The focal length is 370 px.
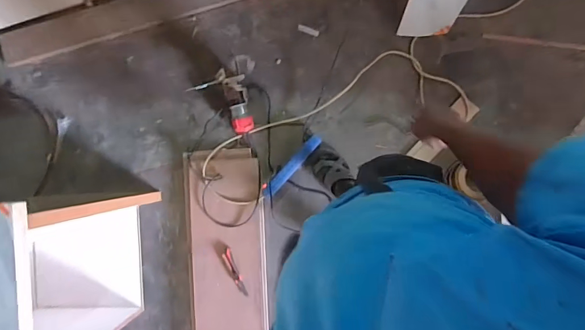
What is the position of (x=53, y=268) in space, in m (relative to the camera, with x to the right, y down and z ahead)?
(-0.971, 0.418, 1.511)

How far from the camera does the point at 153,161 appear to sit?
1542 millimetres

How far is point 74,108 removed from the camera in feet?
5.215

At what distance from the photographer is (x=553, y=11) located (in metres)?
1.545

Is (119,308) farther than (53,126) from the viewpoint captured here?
No

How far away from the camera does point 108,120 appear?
59.66 inches

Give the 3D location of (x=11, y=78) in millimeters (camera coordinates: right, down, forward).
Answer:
(-1218, -375, 1613)

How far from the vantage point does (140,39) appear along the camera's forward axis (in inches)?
59.45

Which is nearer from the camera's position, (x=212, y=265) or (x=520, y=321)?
(x=520, y=321)

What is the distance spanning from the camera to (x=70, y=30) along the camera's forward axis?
1.550 m

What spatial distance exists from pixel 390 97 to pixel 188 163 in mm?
815

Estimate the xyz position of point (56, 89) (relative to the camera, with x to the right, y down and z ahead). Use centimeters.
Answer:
(-97.6, -31.1, 154.1)

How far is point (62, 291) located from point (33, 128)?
28.06 inches

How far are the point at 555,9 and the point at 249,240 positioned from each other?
1564 mm

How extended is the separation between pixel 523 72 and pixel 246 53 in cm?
105.2

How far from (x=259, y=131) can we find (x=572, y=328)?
52.82 inches

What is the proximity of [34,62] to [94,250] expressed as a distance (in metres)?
0.864

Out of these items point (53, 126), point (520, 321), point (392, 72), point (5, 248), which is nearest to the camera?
point (520, 321)

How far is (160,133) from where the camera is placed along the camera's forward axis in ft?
5.080

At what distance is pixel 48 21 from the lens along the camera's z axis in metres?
1.587

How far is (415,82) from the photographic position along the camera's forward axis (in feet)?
4.562

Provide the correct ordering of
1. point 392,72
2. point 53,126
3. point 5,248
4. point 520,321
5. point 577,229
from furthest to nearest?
point 53,126
point 392,72
point 5,248
point 577,229
point 520,321

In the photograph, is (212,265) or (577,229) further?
(212,265)
